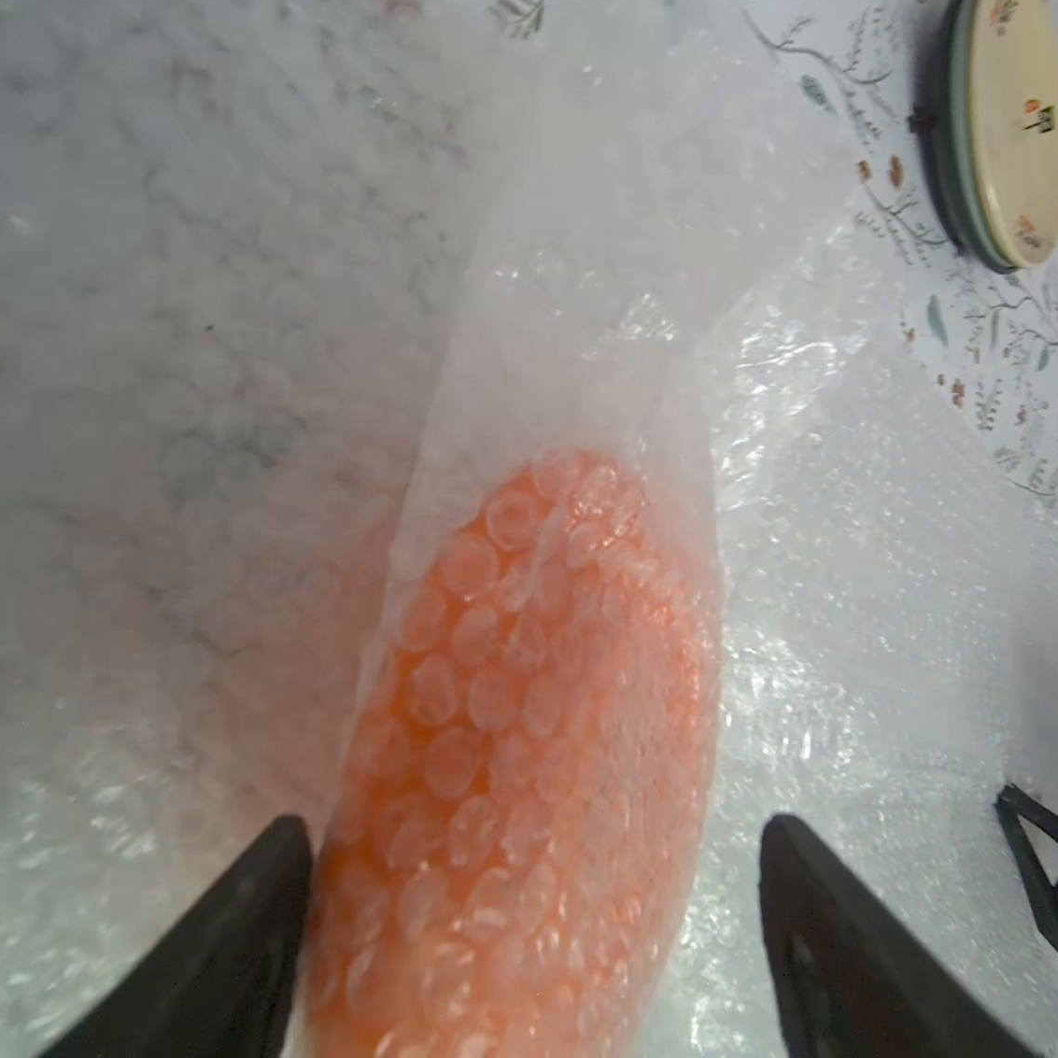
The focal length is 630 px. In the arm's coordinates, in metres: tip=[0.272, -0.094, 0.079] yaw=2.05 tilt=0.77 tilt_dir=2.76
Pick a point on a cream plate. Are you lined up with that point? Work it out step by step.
Cream plate: pixel (1016, 103)
Spot straight below the gripper: (382, 717)
Offset right in the image: about 0.330 m
Offset up in the image: about 0.239 m
Image right, in the arm's axes = (cos(yaw), sin(yaw)) = (cos(2.05), sin(2.05)) = (-0.461, 0.887)
Image up, in the arm's axes = (-sin(yaw), cos(yaw)) = (-0.887, -0.461)
Move = offset right * image right + offset up * image up = 0.330 * (-0.461, 0.887) + 0.239 * (-0.887, -0.461) = (-0.364, 0.183) m
Goal = tip + move = (0.272, -0.094) + (-0.364, 0.183) = (-0.092, 0.089) m
Length of the move = sqrt((-0.364)^2 + 0.183^2) = 0.407 m
Lined up (within 0.02 m)? 0.407 >= 0.02, so no
